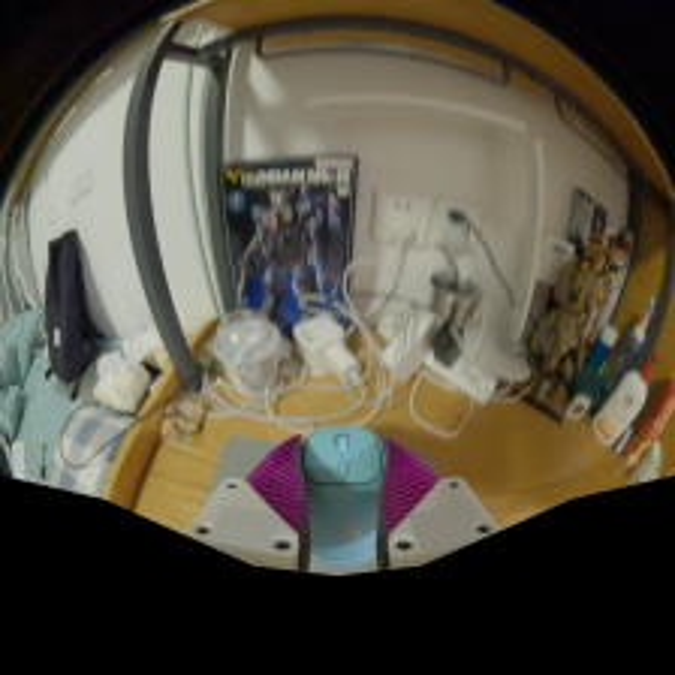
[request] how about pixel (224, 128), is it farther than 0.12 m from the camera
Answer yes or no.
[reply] Yes
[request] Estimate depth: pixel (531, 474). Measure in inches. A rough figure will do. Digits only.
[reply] 10
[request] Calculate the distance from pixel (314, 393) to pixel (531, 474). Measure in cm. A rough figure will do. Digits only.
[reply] 35
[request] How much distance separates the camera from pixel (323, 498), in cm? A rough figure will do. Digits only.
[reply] 12
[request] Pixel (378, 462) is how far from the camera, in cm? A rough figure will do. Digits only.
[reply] 13
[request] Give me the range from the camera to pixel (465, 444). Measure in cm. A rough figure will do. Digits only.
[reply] 30
